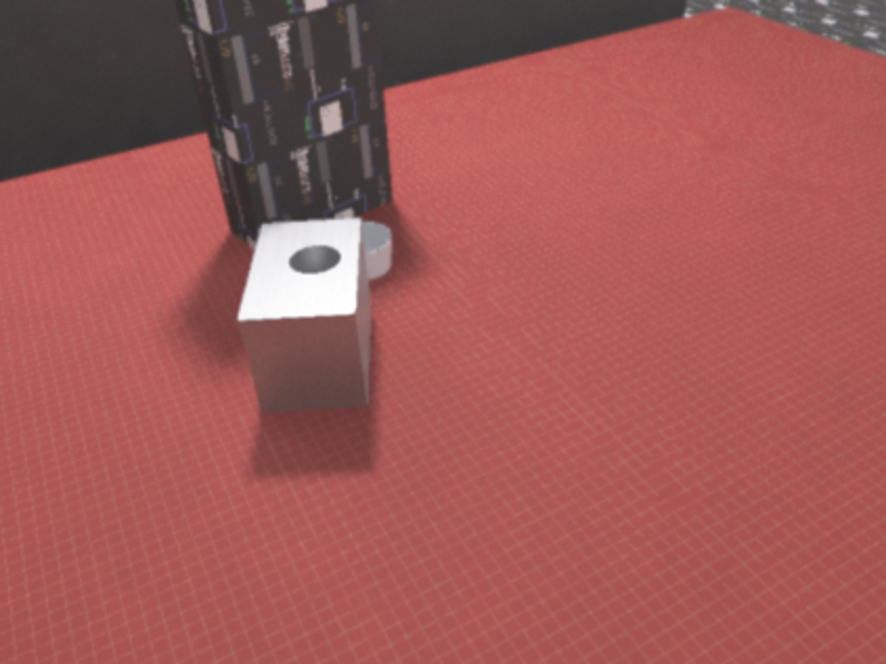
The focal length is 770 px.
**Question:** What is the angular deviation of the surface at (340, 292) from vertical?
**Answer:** 90 degrees

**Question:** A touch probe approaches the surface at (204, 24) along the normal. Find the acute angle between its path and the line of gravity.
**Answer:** 89 degrees

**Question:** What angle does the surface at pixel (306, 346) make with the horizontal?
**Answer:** 90 degrees

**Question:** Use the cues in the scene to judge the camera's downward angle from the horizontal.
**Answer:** 39 degrees

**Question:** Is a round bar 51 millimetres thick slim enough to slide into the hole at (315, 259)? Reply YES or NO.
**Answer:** NO

